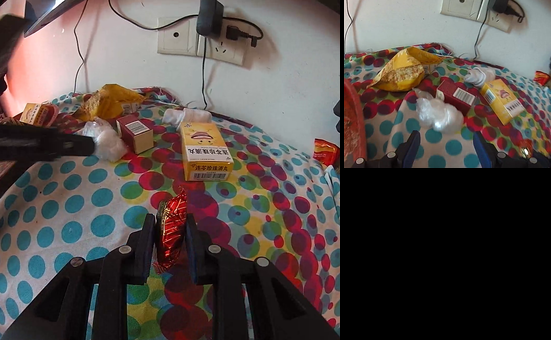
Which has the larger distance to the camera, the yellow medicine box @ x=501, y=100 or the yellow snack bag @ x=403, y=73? yellow medicine box
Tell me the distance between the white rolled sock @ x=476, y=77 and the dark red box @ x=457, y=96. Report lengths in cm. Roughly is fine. 6
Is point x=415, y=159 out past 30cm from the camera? No.
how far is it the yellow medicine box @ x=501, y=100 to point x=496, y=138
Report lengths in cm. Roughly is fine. 7
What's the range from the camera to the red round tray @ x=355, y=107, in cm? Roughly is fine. 12
